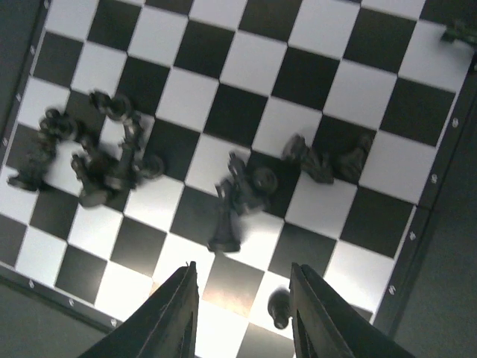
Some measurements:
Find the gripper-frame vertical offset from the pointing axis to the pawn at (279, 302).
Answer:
6.4 centimeters down.
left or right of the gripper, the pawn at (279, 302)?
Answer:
Right.
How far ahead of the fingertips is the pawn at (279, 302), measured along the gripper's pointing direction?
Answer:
4.8 centimeters.
